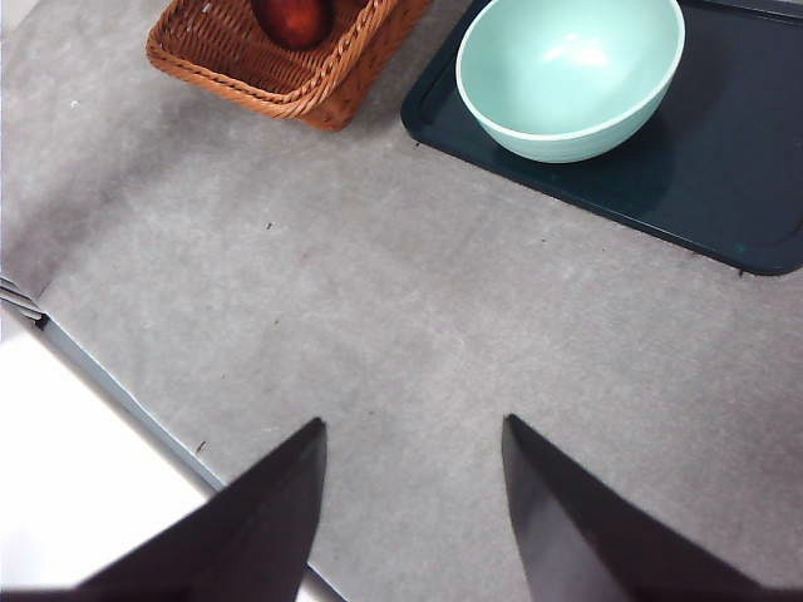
1. which direction should the gripper slide sideways so it gets farther from the teal bowl @ (561, 78)?
left
2. Left or right in the image: which way should the basket @ (210, 44) be moved to line up with the gripper?
right
3. Moving the teal bowl @ (561, 78) toward the dark tray @ (709, 178): up or down, as seen in the picture?
down
4. For moving the basket @ (210, 44) to the dark tray @ (709, 178), state the direction in the image: up or down.
down
